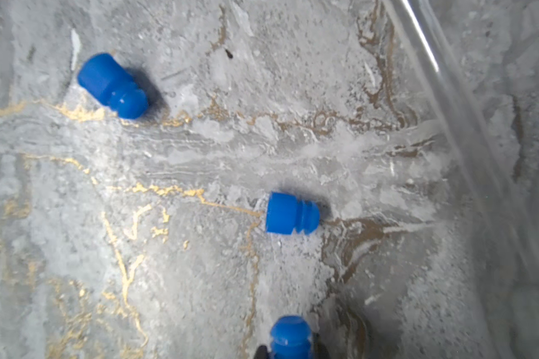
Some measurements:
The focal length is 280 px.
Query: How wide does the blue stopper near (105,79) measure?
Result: 1.5 centimetres
